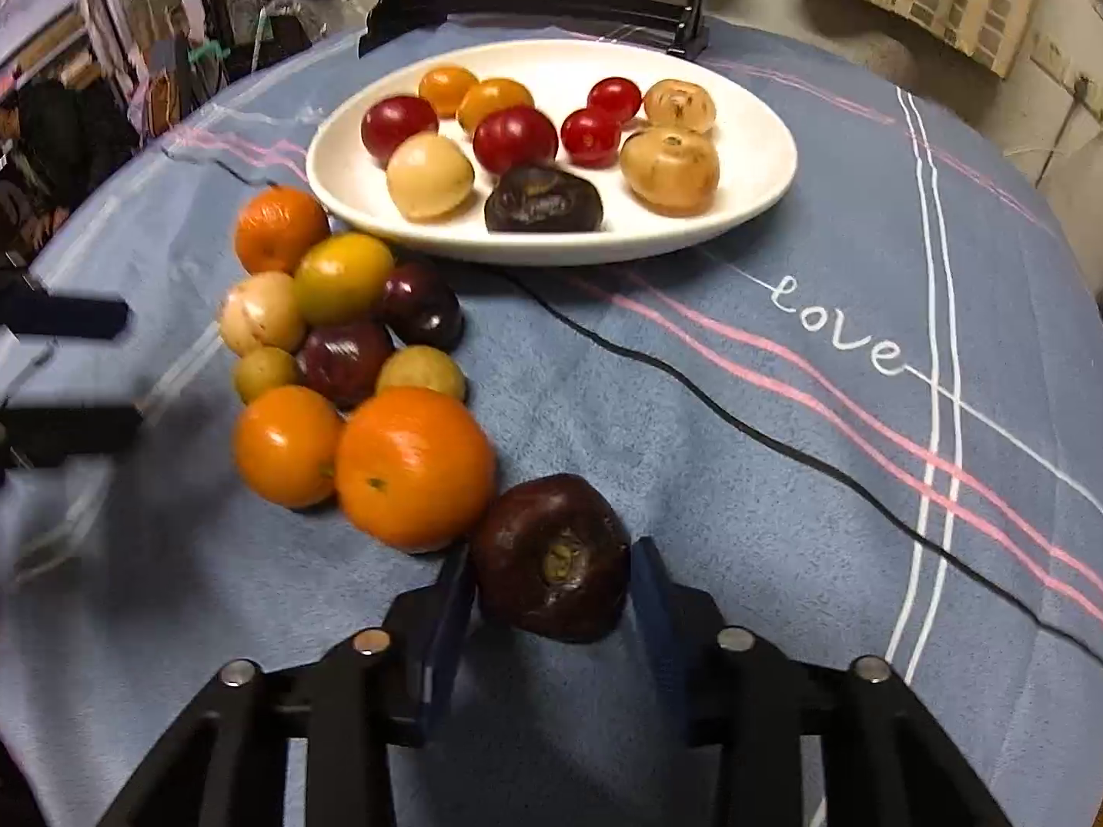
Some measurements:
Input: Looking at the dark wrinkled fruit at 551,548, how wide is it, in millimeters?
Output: 39 mm
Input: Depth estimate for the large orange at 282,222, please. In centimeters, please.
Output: 16.1 cm
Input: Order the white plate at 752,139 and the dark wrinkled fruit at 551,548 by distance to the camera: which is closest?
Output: The dark wrinkled fruit
